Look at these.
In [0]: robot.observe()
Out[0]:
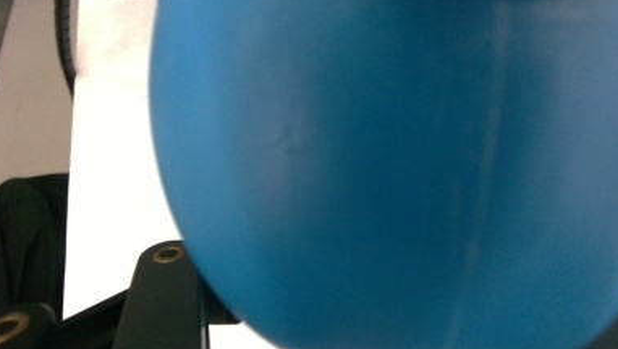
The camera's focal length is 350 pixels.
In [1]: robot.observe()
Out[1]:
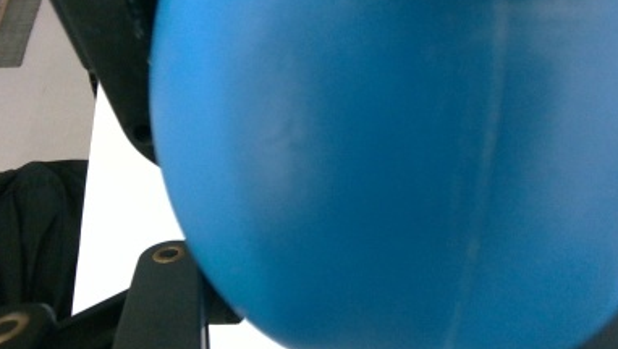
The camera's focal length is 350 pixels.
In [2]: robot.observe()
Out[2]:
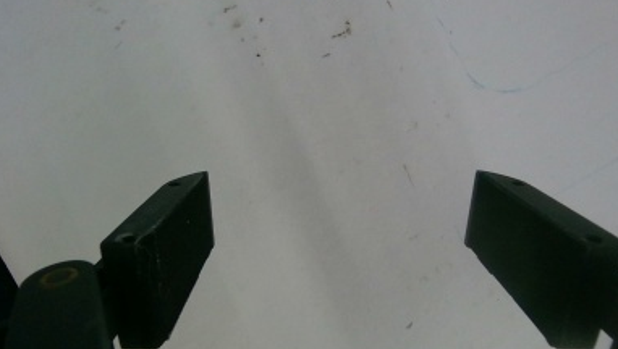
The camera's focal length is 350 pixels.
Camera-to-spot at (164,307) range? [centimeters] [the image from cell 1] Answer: 7 cm
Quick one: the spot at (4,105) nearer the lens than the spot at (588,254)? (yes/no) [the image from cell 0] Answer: no
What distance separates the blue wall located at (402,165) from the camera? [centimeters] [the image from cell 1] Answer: 5 cm
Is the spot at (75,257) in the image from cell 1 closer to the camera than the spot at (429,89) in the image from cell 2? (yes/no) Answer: no
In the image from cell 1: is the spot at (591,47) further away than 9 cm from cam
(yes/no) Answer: no
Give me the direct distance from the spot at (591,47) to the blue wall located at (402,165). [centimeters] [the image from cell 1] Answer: 3 cm
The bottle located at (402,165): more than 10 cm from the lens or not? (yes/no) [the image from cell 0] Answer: no
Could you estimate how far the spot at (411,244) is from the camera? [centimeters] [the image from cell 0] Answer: 5 cm
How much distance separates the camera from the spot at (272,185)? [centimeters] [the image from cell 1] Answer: 5 cm
